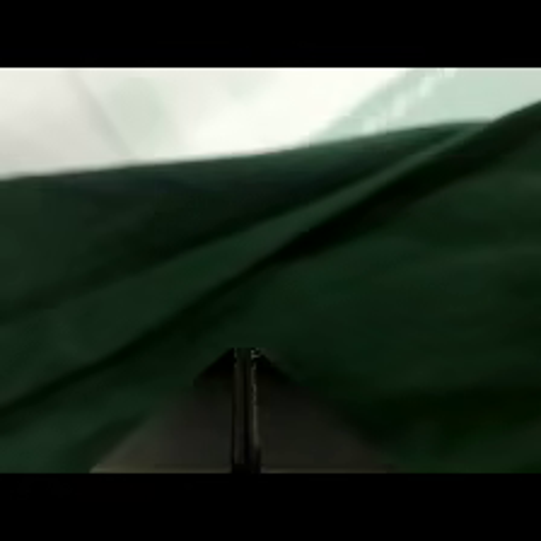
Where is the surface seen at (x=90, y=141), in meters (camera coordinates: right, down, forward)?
(-0.074, -0.064, 0.267)

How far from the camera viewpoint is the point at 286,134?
0.325m

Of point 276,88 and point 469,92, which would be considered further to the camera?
point 469,92

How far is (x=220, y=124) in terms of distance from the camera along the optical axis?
0.304 meters

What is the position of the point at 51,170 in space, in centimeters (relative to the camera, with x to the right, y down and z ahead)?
(-8.8, -4.8, 25.5)

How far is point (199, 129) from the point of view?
29.7 centimetres

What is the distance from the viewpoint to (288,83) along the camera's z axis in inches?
13.05

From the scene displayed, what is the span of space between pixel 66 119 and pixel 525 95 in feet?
1.165

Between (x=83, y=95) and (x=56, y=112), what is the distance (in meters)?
0.016

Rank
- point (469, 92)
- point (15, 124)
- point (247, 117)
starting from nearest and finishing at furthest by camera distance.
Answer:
point (15, 124), point (247, 117), point (469, 92)

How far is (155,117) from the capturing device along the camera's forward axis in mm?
286

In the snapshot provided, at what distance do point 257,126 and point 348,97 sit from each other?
0.073 m

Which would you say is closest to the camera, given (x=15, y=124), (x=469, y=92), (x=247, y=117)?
(x=15, y=124)

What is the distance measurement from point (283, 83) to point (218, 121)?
5.3cm

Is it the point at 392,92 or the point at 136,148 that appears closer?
the point at 136,148

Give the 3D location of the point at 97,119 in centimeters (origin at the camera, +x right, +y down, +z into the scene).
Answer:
(-7.2, -7.5, 27.0)

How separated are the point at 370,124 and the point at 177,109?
13.0cm

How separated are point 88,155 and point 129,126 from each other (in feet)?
0.087

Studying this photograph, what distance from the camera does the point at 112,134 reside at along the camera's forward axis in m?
0.273

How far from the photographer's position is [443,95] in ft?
1.308

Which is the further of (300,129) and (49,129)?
(300,129)

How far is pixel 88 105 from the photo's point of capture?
0.270 m

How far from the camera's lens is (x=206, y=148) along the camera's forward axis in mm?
297
